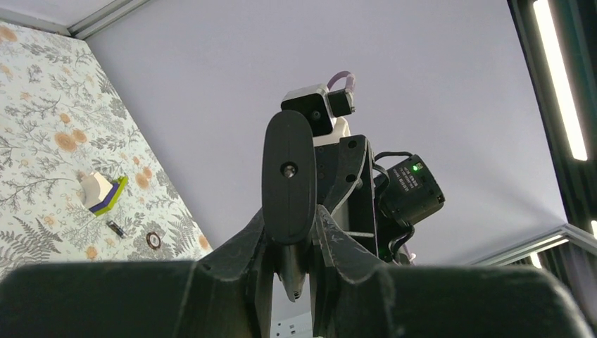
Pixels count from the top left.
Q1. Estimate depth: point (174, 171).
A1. 32.8 inches

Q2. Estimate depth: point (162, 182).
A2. 30.5 inches

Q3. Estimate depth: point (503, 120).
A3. 30.3 inches

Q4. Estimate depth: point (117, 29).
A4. 29.3 inches

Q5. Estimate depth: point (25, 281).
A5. 1.3 inches

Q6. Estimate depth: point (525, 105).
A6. 29.8 inches

